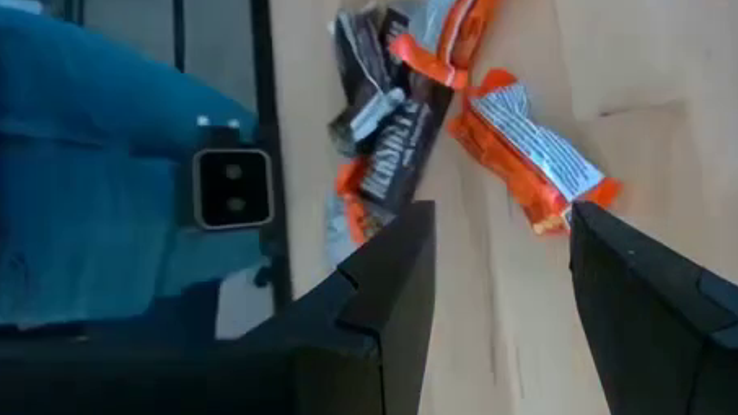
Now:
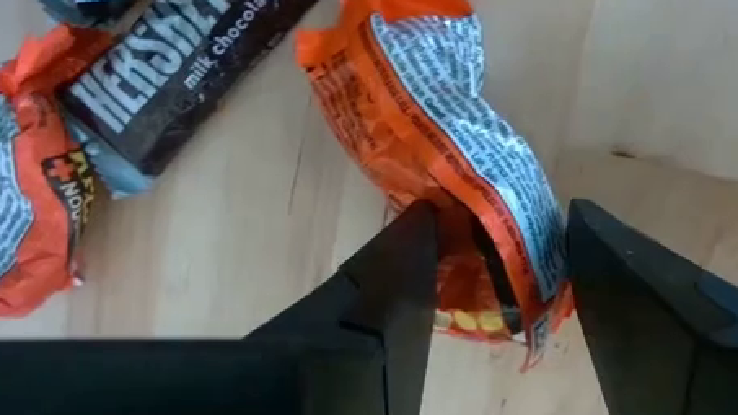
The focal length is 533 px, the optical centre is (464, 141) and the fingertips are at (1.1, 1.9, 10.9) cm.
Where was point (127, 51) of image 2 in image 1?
[377, 159]
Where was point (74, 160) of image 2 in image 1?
[368, 217]
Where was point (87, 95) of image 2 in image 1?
[366, 185]
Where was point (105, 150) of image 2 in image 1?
[379, 210]
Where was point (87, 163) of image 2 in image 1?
[373, 218]
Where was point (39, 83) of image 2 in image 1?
[349, 186]
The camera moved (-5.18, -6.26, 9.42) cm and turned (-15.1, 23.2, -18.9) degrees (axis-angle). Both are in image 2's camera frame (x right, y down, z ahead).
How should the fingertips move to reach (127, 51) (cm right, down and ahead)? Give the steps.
Match in image 1: (377, 159)
Lens distortion: small
Without the rotation = (377, 159) rotated by (15.1, -23.2, 18.9) degrees = (144, -69)
Parallax in y = -69 − 51 = -120 px
Pixels from centre = -69 − 141 = -210 px
Depth = (focal length × move down − pixels from centre × move ahead) ÷ parallax = (533 × (-6.26) − (-210) × 9.42) ÷ (-120) = (-3336.58 − (-1978.2)) ÷ (-120) = -1358.38 ÷ (-120) = 11.3 cm
Right of the camera = (x − centre x) × depth ÷ focal length = (127 − 464) × 11.3 ÷ 533 = -7.1 cm
Down from the camera = (y − centre y) × depth ÷ focal length = (51 − 141) × 11.3 ÷ 533 = -1.9 cm
Offset = (right, down, depth) − fingertips = (-7.1, -1.9, 11.3) − (1.1, 1.9, 10.9) = (-8.2, -3.8, 0.4) cm
Between the fingers? no
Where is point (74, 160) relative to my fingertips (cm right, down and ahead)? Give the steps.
Match in image 1: (368, 217)
Lens distortion: small
Without the rotation = (368, 217) rotated by (15.1, -23.2, 18.9) degrees = (115, -6)
Parallax in y = -6 − 160 = -166 px
Pixels from centre = -6 − 141 = -147 px
Depth = (focal length × move down − pixels from centre × move ahead) ÷ parallax = (533 × (-6.26) − (-147) × 9.42) ÷ (-166) = (-3336.58 − (-1384.74)) ÷ (-166) = -1951.84 ÷ (-166) = 11.8 cm
Right of the camera ≈ -8.8 cm
Down from the camera ≈ 0.4 cm
Offset = (right, down, depth) − fingertips = (-8.8, 0.4, 11.8) − (1.1, 1.9, 10.9) = (-9.9, -1.5, 0.9) cm
Between the fingers? no
